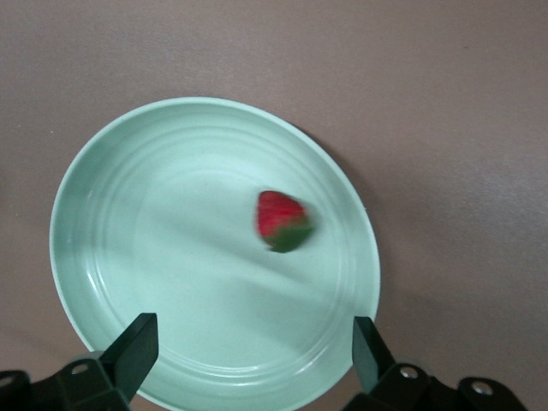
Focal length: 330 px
Input: Which side edge of the frame is the mint-green plate @ [152, 235] closest to: right or left?
Output: left
Input: Someone facing the camera is told to glance toward the mint-green plate @ [152, 235]. With 12 o'clock straight ahead, should they glance nearer 3 o'clock or 9 o'clock?
Output: 3 o'clock
